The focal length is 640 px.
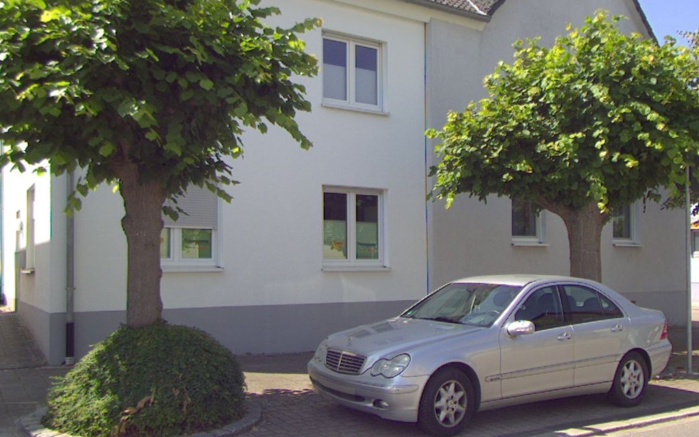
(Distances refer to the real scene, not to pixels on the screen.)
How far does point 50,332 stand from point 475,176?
258 inches

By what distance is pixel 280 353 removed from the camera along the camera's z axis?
10153mm

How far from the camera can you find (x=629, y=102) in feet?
29.4

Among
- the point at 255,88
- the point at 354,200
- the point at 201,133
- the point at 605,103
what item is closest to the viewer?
the point at 255,88

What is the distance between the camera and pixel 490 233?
44.1 ft

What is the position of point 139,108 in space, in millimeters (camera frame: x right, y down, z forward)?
(-1706, -851, 5157)

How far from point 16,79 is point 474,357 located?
4.84m

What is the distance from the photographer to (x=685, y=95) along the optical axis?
380 inches

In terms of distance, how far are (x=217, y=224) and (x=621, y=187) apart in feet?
21.1

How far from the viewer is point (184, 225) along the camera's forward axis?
33.5ft

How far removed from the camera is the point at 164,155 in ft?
19.8

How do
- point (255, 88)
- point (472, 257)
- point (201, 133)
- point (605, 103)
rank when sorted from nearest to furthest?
point (255, 88)
point (201, 133)
point (605, 103)
point (472, 257)

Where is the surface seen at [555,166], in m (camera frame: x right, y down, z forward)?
(3.07, -0.74, 9.81)

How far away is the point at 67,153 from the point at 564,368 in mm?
5269

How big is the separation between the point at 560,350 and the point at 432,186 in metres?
6.25

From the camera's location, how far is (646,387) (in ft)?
26.2

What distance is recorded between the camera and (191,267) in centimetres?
1001

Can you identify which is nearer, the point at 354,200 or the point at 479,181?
the point at 479,181

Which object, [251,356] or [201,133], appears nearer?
[201,133]

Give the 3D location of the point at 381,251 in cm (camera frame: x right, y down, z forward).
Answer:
(59, 60, 1215)

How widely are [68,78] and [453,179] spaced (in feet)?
20.6

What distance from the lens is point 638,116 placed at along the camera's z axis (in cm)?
958

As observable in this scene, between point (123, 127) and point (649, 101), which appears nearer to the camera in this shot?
point (123, 127)
